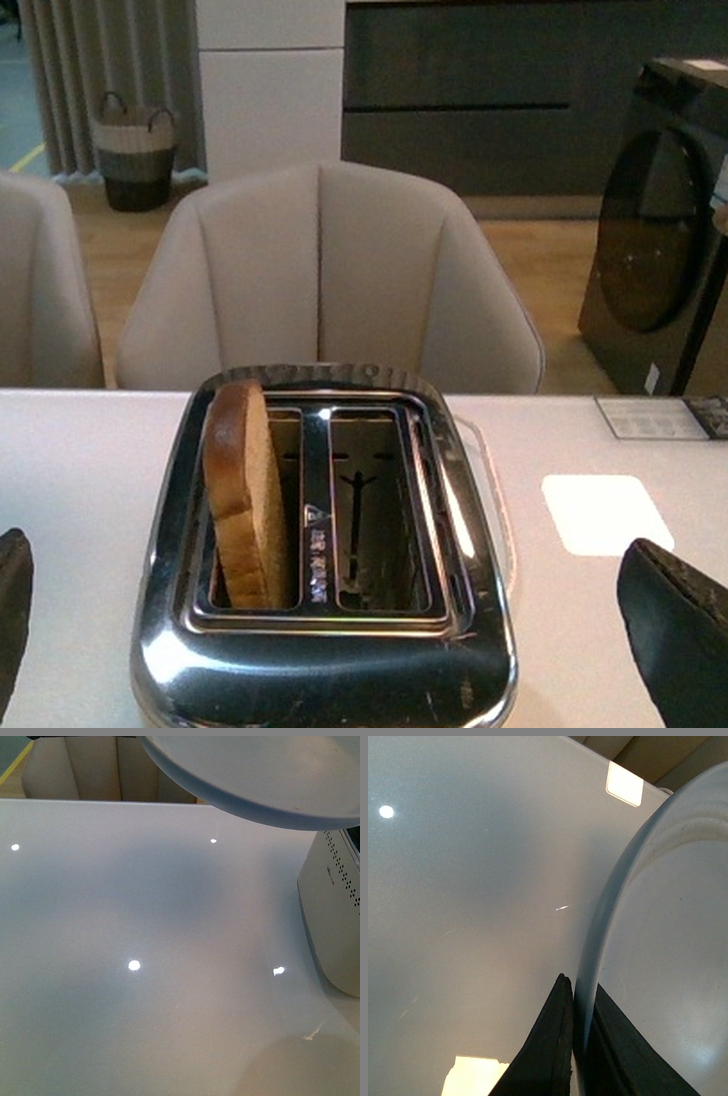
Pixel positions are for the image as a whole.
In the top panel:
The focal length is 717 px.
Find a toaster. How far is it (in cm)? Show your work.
Location: (321, 640)
Endpoints: (140, 592), (504, 592)
Span in the image = 504 - 140 = 364 px
True span: about 15.4 cm
Distance = focal length * true span / span in the image = 717 * 15.4 / 364 = 30.3 cm
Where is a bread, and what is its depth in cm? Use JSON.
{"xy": [239, 497], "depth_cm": 31.0}
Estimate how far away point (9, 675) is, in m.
0.092
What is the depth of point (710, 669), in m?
0.082
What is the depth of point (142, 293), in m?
0.868
